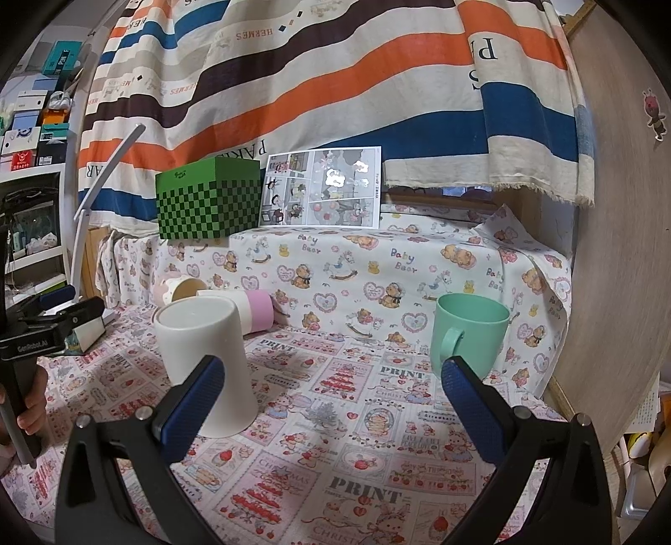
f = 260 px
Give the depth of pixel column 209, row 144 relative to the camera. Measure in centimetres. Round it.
Pixel column 209, row 144 sits about 44 cm away.
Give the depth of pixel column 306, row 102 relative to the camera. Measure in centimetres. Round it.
Pixel column 306, row 102 sits about 40 cm away.
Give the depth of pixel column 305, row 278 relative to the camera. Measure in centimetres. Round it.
Pixel column 305, row 278 sits about 38 cm away.
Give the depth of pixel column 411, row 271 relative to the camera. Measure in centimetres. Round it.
Pixel column 411, row 271 sits about 32 cm away.
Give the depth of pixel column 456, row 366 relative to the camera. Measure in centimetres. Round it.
Pixel column 456, row 366 sits about 9 cm away.
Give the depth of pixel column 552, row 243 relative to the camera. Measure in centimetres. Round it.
Pixel column 552, row 243 sits about 30 cm away.
